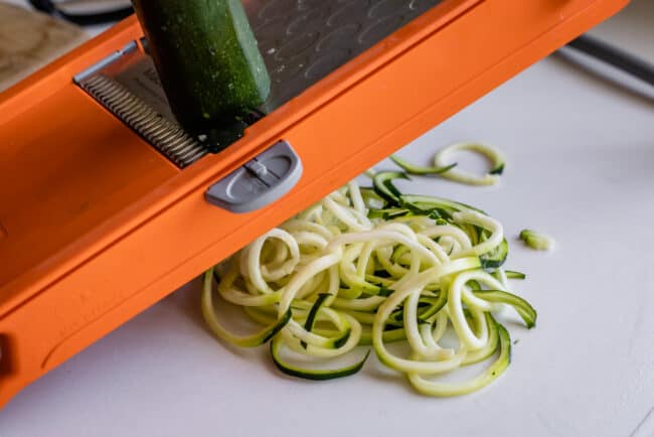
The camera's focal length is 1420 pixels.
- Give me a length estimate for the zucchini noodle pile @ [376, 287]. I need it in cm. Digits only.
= 15.2
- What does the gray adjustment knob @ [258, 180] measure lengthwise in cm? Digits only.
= 4.2
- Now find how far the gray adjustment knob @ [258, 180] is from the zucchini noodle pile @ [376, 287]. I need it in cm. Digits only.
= 8.4
